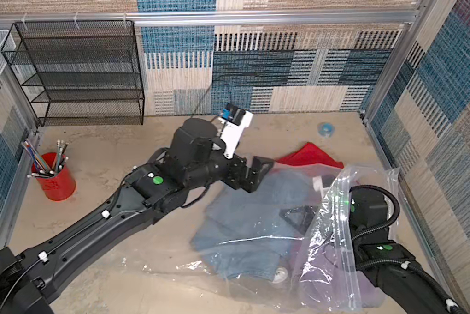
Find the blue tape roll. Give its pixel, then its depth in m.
(326, 129), 1.188 m
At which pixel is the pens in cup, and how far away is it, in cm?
(43, 171), 89.3 cm
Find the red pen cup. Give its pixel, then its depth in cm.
(60, 185), 98.3 cm
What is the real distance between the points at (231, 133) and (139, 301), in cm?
49.8
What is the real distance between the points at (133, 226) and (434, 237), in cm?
88.9
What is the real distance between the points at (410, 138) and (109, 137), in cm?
94.1
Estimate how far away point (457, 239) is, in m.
0.875
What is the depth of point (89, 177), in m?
1.076
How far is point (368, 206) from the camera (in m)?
0.642
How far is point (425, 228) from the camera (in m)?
0.989
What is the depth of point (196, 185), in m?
0.616
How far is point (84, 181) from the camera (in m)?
1.069
